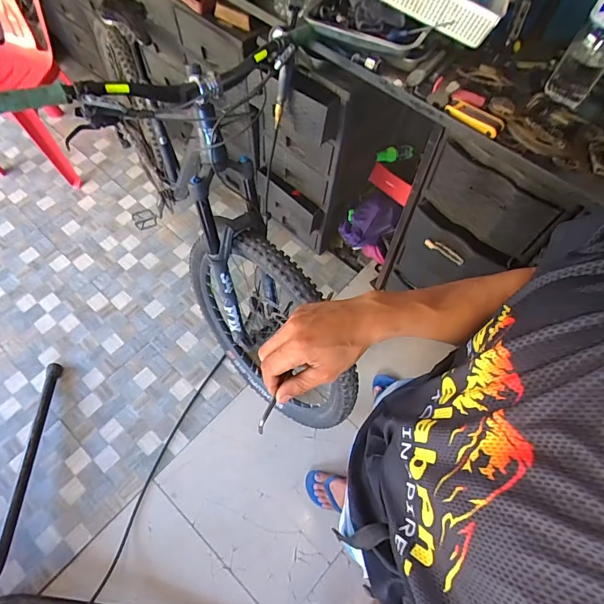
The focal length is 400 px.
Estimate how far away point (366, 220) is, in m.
1.498
